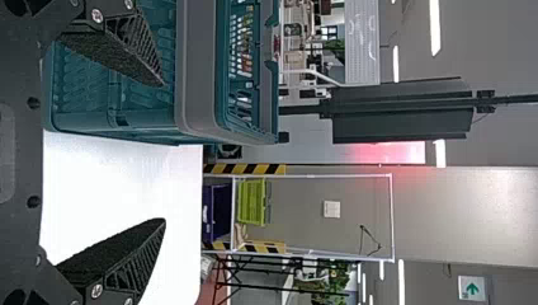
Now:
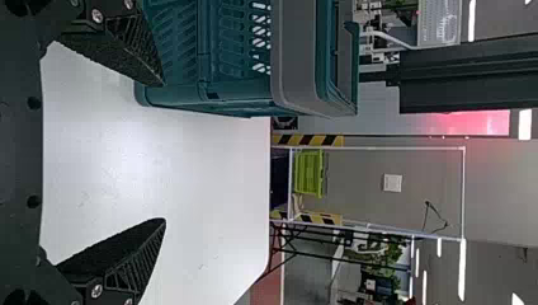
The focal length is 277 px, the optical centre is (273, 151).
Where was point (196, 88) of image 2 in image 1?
[105, 115]
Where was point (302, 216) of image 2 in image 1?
[246, 246]
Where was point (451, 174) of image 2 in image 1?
[381, 199]
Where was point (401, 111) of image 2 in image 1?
[334, 141]
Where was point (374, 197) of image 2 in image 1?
[316, 224]
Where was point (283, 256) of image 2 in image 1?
[229, 289]
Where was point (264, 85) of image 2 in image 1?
[170, 114]
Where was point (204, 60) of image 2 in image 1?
[115, 89]
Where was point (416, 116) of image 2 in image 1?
[347, 146]
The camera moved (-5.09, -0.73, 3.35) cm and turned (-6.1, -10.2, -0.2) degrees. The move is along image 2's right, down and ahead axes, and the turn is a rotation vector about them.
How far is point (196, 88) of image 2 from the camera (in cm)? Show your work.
In image 1: (105, 115)
Lens distortion: small
Without the rotation = (105, 115) rotated by (6.1, 10.2, 0.2) degrees = (164, 88)
Shift in x = 164 - 196 = -32 px
Pixels from centre = 164 - 273 = -109 px
Depth = (focal length * move right - pixels from centre * move ahead) / shift = (277 * (-5.09) - (-109) * 3.35) / (-32) = (-1409.93 - (-365.15)) / (-32) = -1044.78 / (-32) = 32.6 cm
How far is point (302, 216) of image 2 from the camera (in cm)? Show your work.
In image 1: (246, 246)
Lens distortion: small
Without the rotation = (246, 246) rotated by (6.1, 10.2, 0.2) degrees = (295, 214)
Shift in x = 295 - 302 = -7 px, too small to triangulate
Depth by eye: about 222.0 cm
